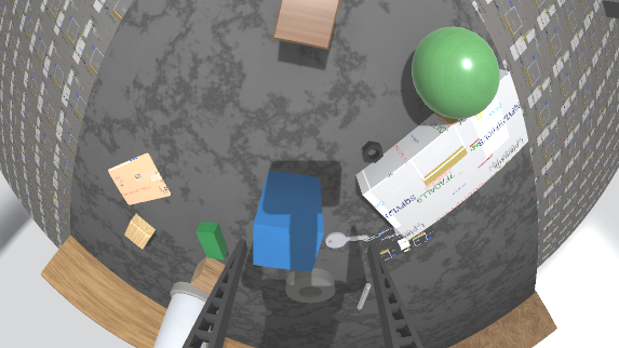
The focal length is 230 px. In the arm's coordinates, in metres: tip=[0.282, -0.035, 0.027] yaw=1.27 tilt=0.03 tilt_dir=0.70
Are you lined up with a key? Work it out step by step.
Key: pixel (341, 239)
Going straight down, the gripper lands at: (307, 243)
Error right in the image ≈ 0.039 m
Error up in the image ≈ -0.069 m
Image right, in the arm's axes = (cos(yaw), sin(yaw)) = (cos(1.27), sin(1.27)) = (0.296, 0.955)
Image up, in the arm's axes = (-sin(yaw), cos(yaw)) = (-0.955, 0.296)
Move = error right × image right + error up × image up = 0.039 × (0.296, 0.955) + (-0.069) × (-0.955, 0.296) = (0.077, 0.017) m
New position = tip + move = (0.282, -0.035) + (0.077, 0.017) = (0.359, -0.018) m
Length of the move = √(0.077² + 0.017²) = 0.079 m
Lined up (within 0.02 m)? 0.079 ≥ 0.02, so no
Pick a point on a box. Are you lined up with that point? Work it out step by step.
Box: pixel (444, 162)
Going straight down, the gripper lands at: (307, 243)
Error right in the image ≈ 0.112 m
Error up in the image ≈ 0.045 m
Image right, in the arm's axes = (cos(yaw), sin(yaw)) = (cos(1.27), sin(1.27)) = (0.296, 0.955)
Image up, in the arm's axes = (-sin(yaw), cos(yaw)) = (-0.955, 0.296)
Move = error right × image right + error up × image up = 0.112 × (0.296, 0.955) + 0.045 × (-0.955, 0.296) = (-0.010, 0.120) m
New position = tip + move = (0.282, -0.035) + (-0.010, 0.120) = (0.272, 0.085) m
Length of the move = √((-0.010)² + 0.120²) = 0.120 m
Lined up (within 0.02 m)? 0.120 ≥ 0.02, so no
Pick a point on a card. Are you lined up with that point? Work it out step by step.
Card: pixel (395, 242)
Going straight down, the gripper lands at: (307, 243)
Error right in the image ≈ 0.108 m
Error up in the image ≈ -0.082 m
Image right, in the arm's axes = (cos(yaw), sin(yaw)) = (cos(1.27), sin(1.27)) = (0.296, 0.955)
Image up, in the arm's axes = (-sin(yaw), cos(yaw)) = (-0.955, 0.296)
Move = error right × image right + error up × image up = 0.108 × (0.296, 0.955) + (-0.082) × (-0.955, 0.296) = (0.110, 0.079) m
New position = tip + move = (0.282, -0.035) + (0.110, 0.079) = (0.392, 0.044) m
Length of the move = √(0.110² + 0.079²) = 0.135 m
Lined up (within 0.02 m)? 0.135 ≥ 0.02, so no
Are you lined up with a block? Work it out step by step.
Block: pixel (288, 222)
Going straight down, the gripper lands at: (307, 243)
Error right in the image ≈ -0.013 m
Error up in the image ≈ 0.014 m
Image right, in the arm's axes = (cos(yaw), sin(yaw)) = (cos(1.27), sin(1.27)) = (0.296, 0.955)
Image up, in the arm's axes = (-sin(yaw), cos(yaw)) = (-0.955, 0.296)
Move = error right × image right + error up × image up = -0.013 × (0.296, 0.955) + 0.014 × (-0.955, 0.296) = (-0.017, -0.008) m
New position = tip + move = (0.282, -0.035) + (-0.017, -0.008) = (0.265, -0.043) m
Length of the move = √((-0.017)² + (-0.008)²) = 0.019 m
Lined up (within 0.02 m)? 0.019 < 0.02, so yes
